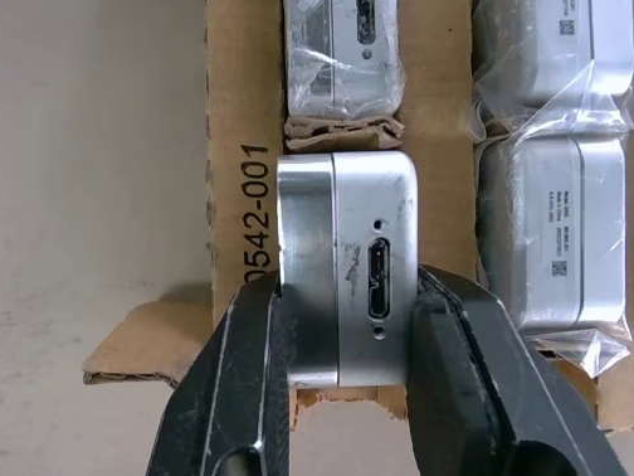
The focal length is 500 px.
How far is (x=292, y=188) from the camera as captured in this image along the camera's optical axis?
0.285 ft

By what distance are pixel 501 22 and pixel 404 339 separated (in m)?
0.07

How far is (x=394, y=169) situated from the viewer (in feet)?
0.28

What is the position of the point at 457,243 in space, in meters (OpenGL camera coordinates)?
(0.032, -0.001, -0.116)

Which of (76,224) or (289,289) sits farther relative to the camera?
(76,224)

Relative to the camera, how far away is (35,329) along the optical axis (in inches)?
5.67

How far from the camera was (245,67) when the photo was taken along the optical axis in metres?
0.11

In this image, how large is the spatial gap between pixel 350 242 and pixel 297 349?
0.02 metres

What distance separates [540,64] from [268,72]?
0.187 feet

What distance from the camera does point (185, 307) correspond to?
0.13m

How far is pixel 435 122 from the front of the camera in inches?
4.52

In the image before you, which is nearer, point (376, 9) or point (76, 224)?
point (376, 9)

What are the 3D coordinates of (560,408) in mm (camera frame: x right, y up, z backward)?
(29, -21, -60)

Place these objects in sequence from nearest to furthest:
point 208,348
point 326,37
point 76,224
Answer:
point 208,348 < point 326,37 < point 76,224

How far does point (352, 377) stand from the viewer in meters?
0.09

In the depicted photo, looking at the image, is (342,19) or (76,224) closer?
(342,19)

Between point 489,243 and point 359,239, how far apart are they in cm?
4.1

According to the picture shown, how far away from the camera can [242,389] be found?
0.205 ft

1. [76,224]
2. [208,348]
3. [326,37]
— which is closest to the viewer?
[208,348]

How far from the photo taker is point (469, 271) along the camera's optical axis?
0.384ft

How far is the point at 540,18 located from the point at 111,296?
0.426ft

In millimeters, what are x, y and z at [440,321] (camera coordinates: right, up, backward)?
(19, -13, -77)
